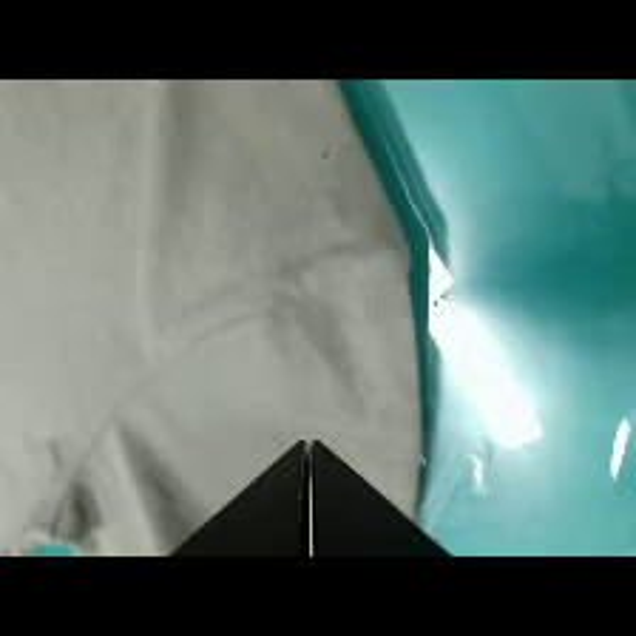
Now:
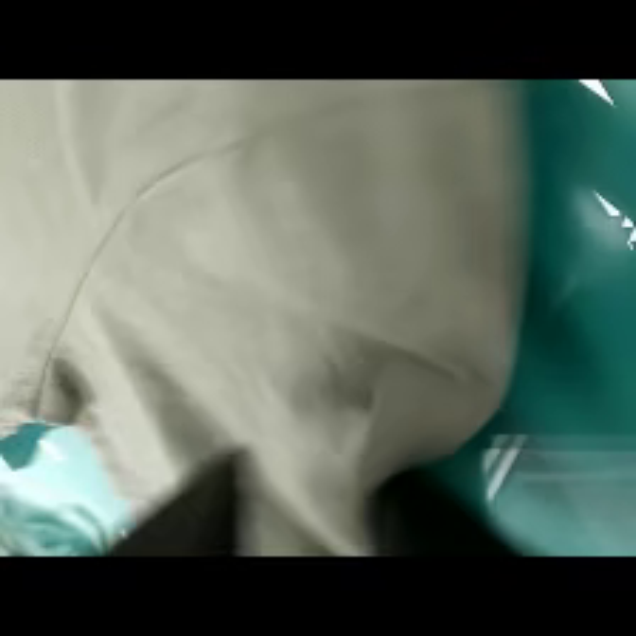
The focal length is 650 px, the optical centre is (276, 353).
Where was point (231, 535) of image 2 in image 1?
on the gripper
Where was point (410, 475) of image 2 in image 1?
moved
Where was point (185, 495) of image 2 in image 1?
on the gripper
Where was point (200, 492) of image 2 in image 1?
on the gripper
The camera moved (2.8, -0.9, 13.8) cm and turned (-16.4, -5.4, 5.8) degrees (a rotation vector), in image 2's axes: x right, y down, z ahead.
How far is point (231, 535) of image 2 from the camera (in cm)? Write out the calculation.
In image 1: it moves with the camera, so can't triangulate
Depth by eye: about 15.7 cm
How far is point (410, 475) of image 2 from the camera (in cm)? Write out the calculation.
In image 1: it moved, so can't triangulate
Depth by eye: about 16.1 cm
